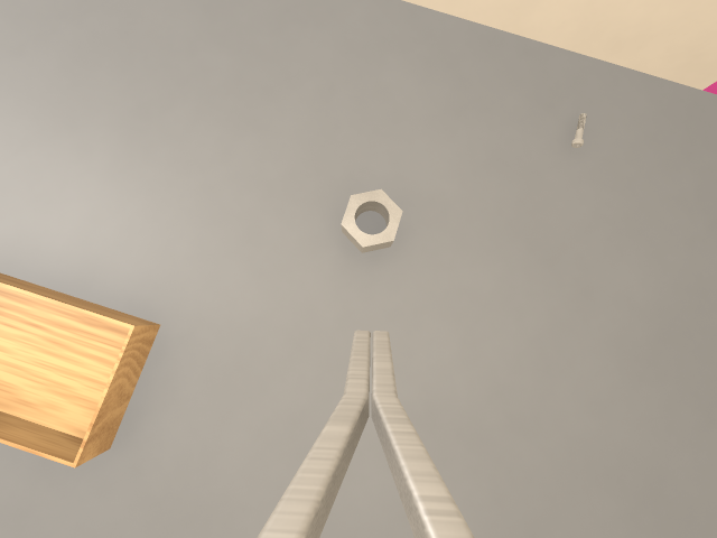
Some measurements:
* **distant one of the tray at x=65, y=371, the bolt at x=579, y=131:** The bolt.
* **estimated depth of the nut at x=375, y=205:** 8.8 inches.
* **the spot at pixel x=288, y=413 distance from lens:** 8.4 inches.
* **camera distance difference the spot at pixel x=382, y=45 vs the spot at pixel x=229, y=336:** 1.5 inches.
